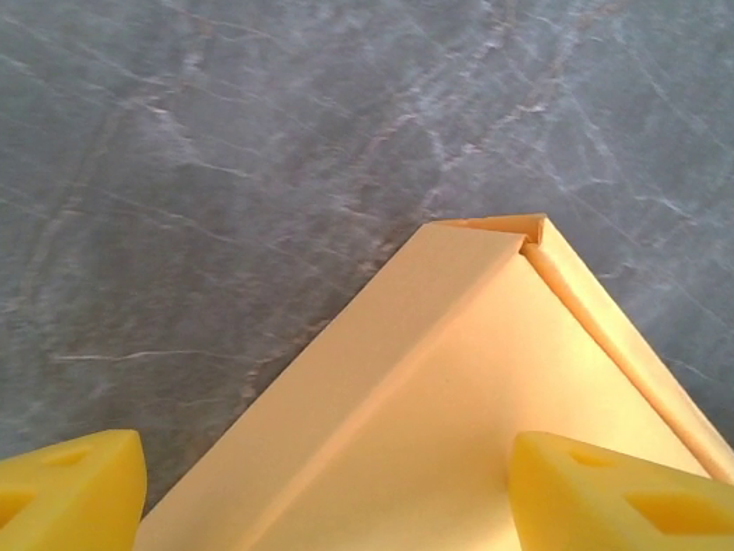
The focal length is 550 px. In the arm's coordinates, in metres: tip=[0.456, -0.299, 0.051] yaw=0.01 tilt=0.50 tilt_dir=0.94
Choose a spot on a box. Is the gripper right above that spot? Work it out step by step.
Box: pixel (438, 393)
Spot straight below the gripper: (325, 456)
Offset right in the image ≈ 0.017 m
Offset up in the image ≈ 0.012 m
Image right, in the arm's axes = (cos(yaw), sin(yaw)) = (cos(0.01), sin(0.01)) = (1.000, 0.010)
Image up, in the arm's axes = (-sin(yaw), cos(yaw)) = (-0.010, 1.000)
Move = offset right × image right + offset up × image up = 0.017 × (1.000, 0.010) + 0.012 × (-0.010, 1.000) = (0.017, 0.012) m
New position = tip + move = (0.456, -0.299) + (0.017, 0.012) = (0.473, -0.287) m
Distance to move = √(0.017² + 0.012²) = 0.021 m
Lined up (within 0.02 m)? 0.021 ≥ 0.02, so no
